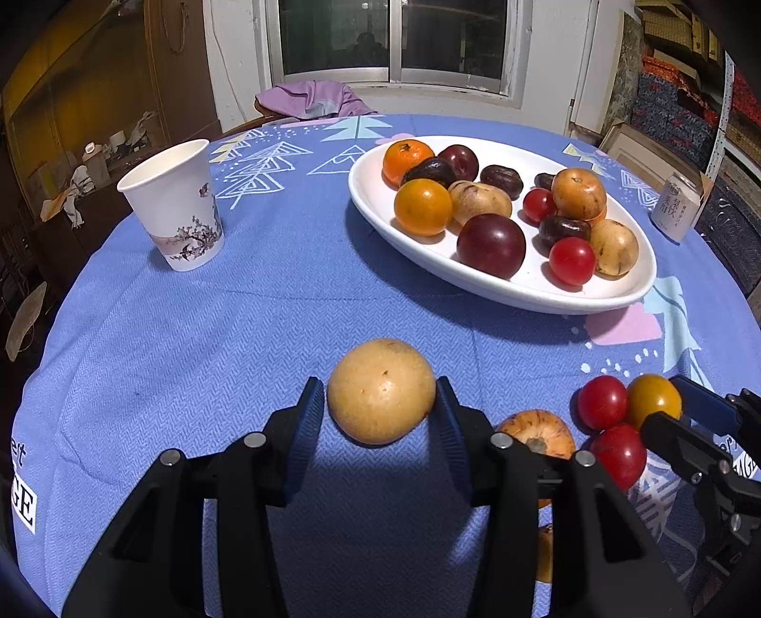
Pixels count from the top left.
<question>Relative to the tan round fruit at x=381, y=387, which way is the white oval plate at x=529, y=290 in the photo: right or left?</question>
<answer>right</answer>
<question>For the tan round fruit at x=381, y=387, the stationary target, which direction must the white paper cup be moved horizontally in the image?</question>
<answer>right</answer>
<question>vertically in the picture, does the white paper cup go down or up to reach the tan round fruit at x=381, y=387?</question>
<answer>down</answer>
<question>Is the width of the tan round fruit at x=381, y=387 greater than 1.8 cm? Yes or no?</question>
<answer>Yes.</answer>
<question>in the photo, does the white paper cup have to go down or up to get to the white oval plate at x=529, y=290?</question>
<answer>down</answer>
